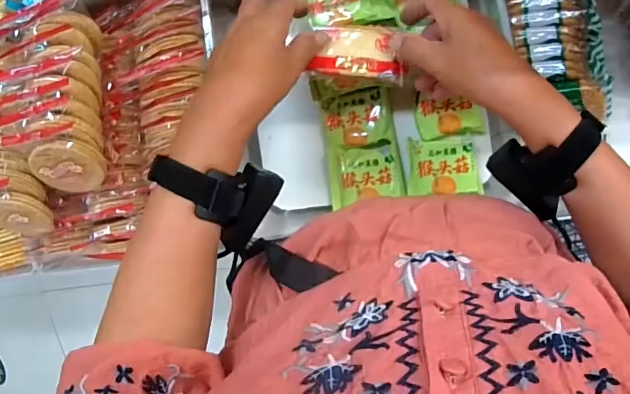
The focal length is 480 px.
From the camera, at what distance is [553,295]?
0.244m

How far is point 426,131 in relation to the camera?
0.501 metres

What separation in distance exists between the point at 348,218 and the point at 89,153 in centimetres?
25.9

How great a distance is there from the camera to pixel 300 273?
0.344 metres

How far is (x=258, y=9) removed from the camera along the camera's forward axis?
39.3cm

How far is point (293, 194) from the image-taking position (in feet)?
1.828

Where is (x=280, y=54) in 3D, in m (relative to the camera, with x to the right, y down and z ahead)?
(-0.027, -0.112, 0.366)

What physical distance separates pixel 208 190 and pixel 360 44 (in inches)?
7.93

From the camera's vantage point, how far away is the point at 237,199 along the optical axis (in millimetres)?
370

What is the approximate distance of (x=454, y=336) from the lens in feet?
0.662

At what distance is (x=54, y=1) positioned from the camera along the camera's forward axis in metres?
0.380

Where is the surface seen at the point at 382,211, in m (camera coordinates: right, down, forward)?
(0.050, 0.011, 0.359)

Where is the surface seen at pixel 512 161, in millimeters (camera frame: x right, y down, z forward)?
(161, -31, 372)

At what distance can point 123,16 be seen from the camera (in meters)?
0.480
